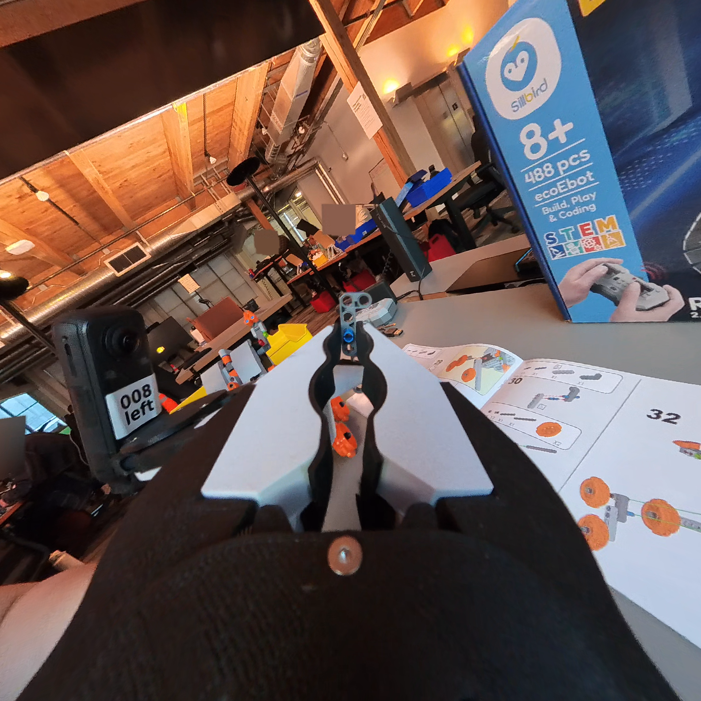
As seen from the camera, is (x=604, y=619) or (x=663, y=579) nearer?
(x=604, y=619)

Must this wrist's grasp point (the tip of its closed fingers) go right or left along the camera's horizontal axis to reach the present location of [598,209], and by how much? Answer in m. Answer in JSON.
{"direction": "right", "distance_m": 0.165}

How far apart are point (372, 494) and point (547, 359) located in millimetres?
181

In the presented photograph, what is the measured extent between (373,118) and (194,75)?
1653 millimetres

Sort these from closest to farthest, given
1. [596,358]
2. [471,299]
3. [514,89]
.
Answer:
[514,89]
[596,358]
[471,299]

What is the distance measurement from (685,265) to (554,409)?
0.115 m

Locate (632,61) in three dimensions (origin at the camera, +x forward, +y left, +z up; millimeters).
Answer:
(144, -138, 141)

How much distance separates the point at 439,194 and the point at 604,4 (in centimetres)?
216.0

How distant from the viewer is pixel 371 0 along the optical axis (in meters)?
4.181

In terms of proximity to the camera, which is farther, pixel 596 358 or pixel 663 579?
pixel 596 358

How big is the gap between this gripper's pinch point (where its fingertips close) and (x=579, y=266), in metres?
0.201

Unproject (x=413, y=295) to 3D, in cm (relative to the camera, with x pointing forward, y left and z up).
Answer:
(59.8, -12.9, 11.1)

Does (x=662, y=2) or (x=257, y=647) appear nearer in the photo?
(x=257, y=647)

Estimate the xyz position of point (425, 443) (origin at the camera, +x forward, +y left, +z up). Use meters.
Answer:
(0.075, -0.019, -0.024)

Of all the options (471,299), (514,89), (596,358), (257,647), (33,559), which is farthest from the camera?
(33,559)

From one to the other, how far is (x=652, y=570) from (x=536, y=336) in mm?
197

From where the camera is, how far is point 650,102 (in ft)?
0.485

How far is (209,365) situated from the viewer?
4.968 feet

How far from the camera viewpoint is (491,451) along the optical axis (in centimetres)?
7.3

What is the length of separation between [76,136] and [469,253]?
287.6cm

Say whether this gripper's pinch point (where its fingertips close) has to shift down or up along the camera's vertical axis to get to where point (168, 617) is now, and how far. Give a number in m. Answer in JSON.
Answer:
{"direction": "down", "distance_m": 0.053}

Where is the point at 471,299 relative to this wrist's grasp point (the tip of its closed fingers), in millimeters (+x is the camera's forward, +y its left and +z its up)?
(274, -177, 60)

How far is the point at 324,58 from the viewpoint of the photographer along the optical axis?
4463 millimetres

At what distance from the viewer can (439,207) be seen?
412.1 centimetres

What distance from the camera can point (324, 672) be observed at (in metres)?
0.039

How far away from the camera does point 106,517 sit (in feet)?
9.455

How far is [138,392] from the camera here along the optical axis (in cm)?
19.5
